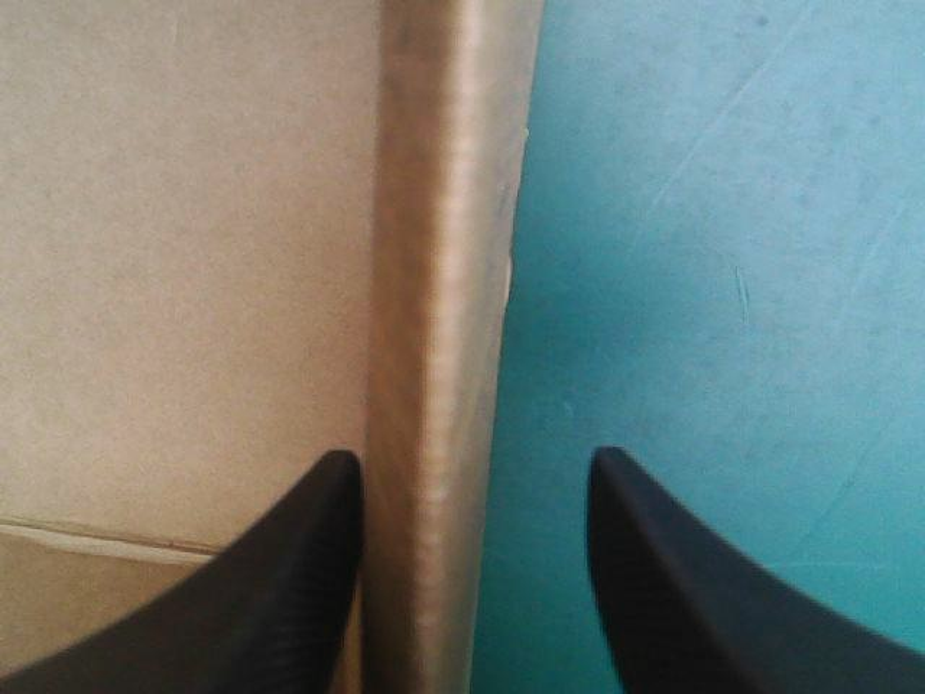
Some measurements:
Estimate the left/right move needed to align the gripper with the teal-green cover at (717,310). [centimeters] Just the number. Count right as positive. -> +5.5
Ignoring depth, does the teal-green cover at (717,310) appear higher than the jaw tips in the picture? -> yes
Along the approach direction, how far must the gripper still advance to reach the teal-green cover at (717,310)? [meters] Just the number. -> 0.046
